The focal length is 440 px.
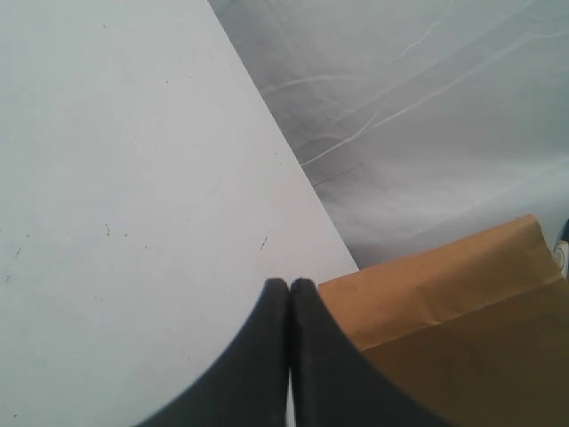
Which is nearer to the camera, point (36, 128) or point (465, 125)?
point (36, 128)

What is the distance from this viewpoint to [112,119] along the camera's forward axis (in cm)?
36.4

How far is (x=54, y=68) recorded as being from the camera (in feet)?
1.083

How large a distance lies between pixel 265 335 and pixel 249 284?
0.368 meters

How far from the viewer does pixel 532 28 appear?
2.284 feet

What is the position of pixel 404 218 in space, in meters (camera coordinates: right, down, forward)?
(0.236, 0.048, 0.856)

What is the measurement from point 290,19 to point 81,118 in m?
0.523

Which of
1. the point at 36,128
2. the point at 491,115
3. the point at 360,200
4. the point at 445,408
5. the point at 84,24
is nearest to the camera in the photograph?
the point at 36,128

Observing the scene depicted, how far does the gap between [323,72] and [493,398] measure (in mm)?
561

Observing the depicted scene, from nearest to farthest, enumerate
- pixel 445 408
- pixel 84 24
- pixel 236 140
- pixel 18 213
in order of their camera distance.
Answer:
pixel 18 213, pixel 84 24, pixel 445 408, pixel 236 140

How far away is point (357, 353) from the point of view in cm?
8.1

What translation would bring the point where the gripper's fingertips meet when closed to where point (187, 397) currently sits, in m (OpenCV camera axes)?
(-0.016, -0.001, -0.053)

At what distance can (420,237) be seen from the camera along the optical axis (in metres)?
0.861

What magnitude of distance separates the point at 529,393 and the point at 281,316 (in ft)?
1.562

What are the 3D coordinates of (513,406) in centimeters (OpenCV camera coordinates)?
(24.1, 22.3, 46.4)

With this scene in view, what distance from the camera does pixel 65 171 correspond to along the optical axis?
0.300 m

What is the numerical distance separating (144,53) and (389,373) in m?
0.418

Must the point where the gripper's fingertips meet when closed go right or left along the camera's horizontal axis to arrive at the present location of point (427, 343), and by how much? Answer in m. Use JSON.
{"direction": "right", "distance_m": 0.142}

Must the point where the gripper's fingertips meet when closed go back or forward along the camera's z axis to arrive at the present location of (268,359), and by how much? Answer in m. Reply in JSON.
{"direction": "back", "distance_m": 0.042}

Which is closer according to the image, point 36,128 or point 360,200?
point 36,128

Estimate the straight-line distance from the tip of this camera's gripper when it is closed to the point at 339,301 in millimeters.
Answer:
430

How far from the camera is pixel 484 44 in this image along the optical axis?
721mm

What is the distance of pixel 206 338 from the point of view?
35.6 centimetres

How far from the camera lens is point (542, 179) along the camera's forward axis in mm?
781

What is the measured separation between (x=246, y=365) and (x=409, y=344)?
16.24 inches

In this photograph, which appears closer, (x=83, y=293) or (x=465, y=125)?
(x=83, y=293)

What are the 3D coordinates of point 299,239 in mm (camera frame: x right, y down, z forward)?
(21, 65, 614)
